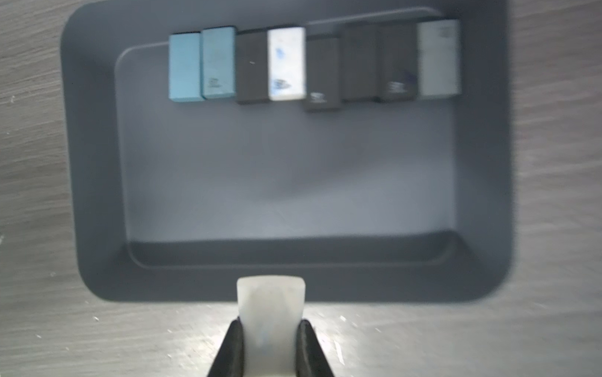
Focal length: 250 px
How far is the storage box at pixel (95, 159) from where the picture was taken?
The range from the camera to the storage box at pixel (95, 159) is 6.6 inches.
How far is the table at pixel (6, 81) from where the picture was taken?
The range from the camera to the table at pixel (6, 81) is 7.6 inches.
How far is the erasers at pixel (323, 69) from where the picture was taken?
The range from the camera to the erasers at pixel (323, 69) is 6.9 inches.
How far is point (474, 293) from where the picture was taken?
The range from the camera to point (474, 293) is 6.5 inches.
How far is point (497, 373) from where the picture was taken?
The range from the camera to point (497, 373) is 7.6 inches.
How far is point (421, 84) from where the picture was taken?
The range from the camera to point (421, 84) is 6.9 inches.
